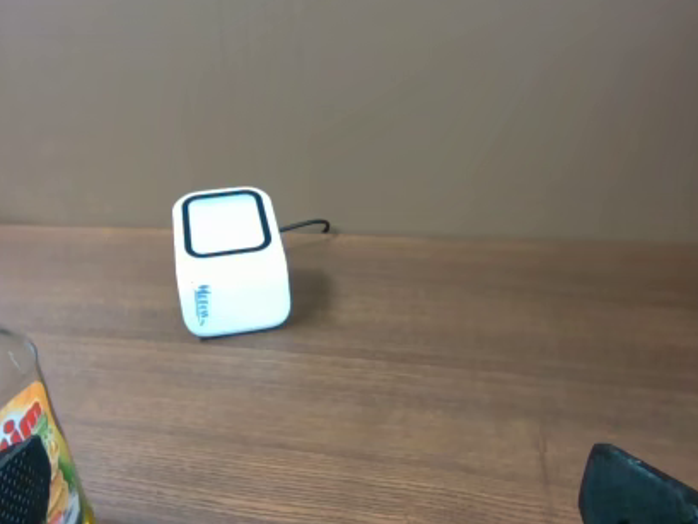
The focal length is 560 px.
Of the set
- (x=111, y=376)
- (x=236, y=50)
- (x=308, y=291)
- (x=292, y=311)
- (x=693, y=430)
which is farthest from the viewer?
(x=236, y=50)

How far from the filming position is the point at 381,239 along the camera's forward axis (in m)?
0.62

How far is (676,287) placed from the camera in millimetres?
518

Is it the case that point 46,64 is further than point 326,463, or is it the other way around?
point 46,64

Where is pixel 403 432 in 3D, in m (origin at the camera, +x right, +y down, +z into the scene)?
(0.034, 0.109, 0.355)

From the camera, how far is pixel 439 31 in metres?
0.53

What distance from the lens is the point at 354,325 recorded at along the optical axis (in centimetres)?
46.7

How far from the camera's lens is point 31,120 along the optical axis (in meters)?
0.62

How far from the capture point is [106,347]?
0.44 metres

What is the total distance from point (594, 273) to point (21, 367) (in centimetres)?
49.2

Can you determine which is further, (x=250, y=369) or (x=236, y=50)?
(x=236, y=50)

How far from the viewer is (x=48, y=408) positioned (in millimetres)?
239

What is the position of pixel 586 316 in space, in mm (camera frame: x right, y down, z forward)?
(198, 46, 475)

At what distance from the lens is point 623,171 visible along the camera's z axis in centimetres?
57.0

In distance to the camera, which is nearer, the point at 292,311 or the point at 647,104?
the point at 292,311

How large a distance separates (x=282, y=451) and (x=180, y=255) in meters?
0.19

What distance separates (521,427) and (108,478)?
10.12 inches

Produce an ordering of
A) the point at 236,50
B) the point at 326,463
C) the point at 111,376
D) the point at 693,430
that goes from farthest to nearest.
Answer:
the point at 236,50
the point at 111,376
the point at 693,430
the point at 326,463

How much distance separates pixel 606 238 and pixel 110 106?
0.56 meters

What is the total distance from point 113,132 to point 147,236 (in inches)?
4.90

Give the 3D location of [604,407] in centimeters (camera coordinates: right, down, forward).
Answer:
(16.9, 9.6, 37.5)

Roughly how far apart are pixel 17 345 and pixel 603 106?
530 millimetres

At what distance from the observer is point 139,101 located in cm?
59.7
